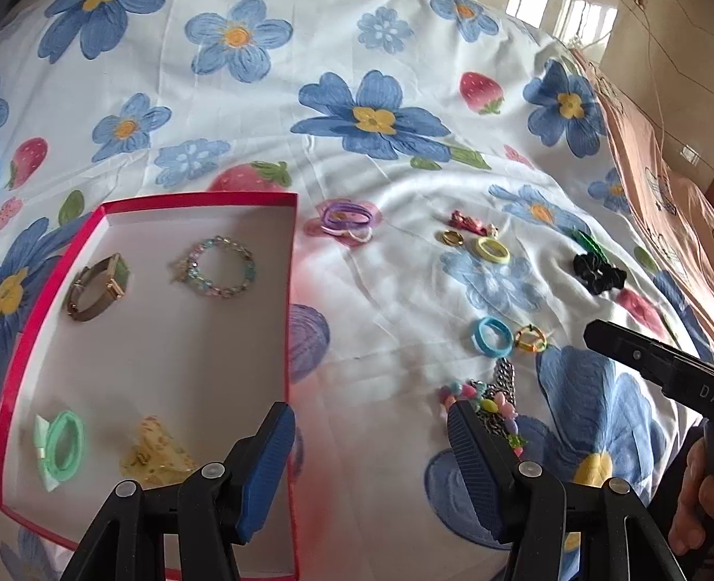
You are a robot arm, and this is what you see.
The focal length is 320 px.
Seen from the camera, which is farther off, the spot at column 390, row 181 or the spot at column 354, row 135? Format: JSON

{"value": "spot at column 354, row 135"}

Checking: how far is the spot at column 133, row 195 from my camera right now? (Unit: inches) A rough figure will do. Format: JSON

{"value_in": 13}

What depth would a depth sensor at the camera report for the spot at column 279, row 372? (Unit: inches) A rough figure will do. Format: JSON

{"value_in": 7}

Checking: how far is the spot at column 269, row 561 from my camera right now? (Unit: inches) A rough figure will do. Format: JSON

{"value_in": 4}

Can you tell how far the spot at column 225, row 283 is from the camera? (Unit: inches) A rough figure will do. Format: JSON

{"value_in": 9}

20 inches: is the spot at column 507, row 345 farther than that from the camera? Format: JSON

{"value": false}

